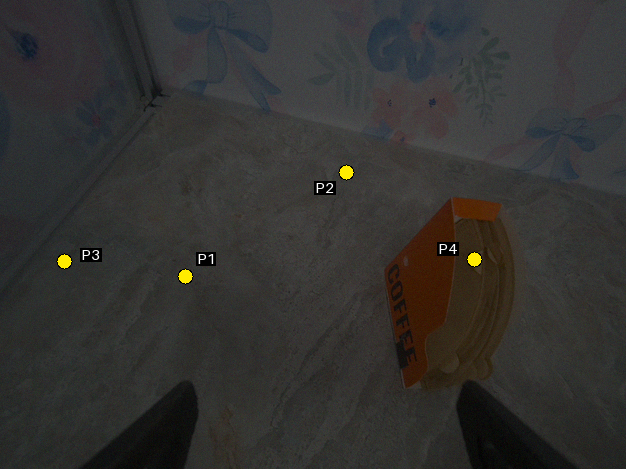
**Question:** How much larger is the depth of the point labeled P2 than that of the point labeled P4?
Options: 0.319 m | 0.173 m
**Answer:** 0.173 m

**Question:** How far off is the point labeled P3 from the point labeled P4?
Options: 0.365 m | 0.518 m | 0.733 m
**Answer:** 0.365 m

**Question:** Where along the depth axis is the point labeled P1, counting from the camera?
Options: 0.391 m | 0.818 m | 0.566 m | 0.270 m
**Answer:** 0.270 m

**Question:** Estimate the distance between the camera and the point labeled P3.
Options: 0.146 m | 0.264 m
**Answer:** 0.264 m

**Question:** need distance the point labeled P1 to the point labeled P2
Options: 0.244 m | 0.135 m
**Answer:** 0.244 m

